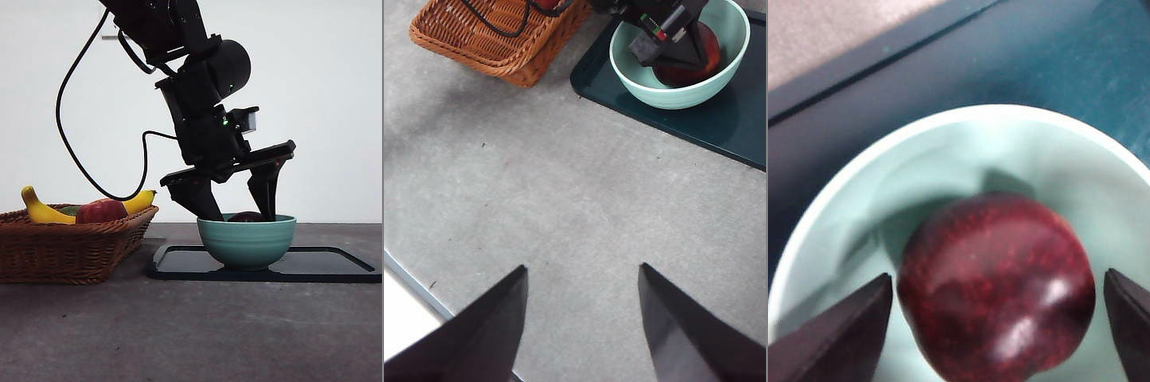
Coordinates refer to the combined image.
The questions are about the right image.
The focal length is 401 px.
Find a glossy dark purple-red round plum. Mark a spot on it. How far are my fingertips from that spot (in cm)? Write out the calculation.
Where the fingertips would meet: pixel (1003, 282), depth ≈ 12.3 cm
Glossy dark purple-red round plum: pixel (997, 292), depth ≈ 10.5 cm
Ahead = object depth − fingertip depth = 10.5 − 12.3 = -1.8 cm
Right of the fingertips ≈ -0.1 cm
Down from the fingertips ≈ -0.2 cm
Total distance = √(ahead² + right² + down²) = √((-1.8)² + (-0.1)² + (-0.2)²) = 1.8 cm
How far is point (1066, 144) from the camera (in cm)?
13.1
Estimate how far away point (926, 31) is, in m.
0.17
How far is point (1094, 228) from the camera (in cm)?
14.8
